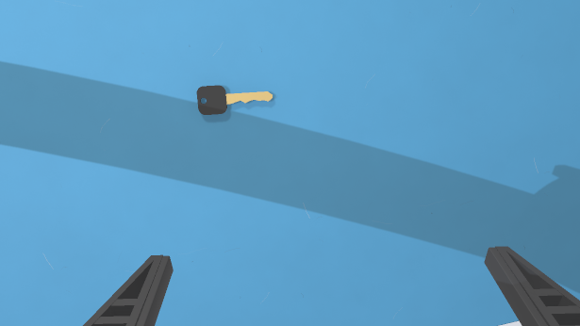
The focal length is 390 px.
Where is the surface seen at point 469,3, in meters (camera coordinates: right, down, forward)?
(0.124, -0.111, 0.273)

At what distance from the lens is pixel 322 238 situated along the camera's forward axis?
287 millimetres

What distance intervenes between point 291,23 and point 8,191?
8.48 inches

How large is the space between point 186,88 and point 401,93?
0.486 feet

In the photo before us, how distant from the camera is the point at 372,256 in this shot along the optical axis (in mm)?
295

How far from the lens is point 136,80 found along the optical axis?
0.25 m

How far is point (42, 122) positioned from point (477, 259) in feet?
1.07

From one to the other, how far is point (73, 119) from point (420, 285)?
27.6 centimetres

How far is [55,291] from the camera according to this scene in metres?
0.27

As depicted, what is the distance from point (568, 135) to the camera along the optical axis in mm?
300

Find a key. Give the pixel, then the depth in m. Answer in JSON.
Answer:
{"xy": [223, 99], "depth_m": 0.258}

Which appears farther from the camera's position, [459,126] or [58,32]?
[459,126]

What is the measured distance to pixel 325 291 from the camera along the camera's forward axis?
295 mm

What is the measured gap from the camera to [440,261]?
303mm

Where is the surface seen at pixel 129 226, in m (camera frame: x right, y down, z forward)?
(-0.110, 0.044, 0.267)

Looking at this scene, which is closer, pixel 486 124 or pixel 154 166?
pixel 154 166

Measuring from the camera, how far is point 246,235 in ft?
0.92
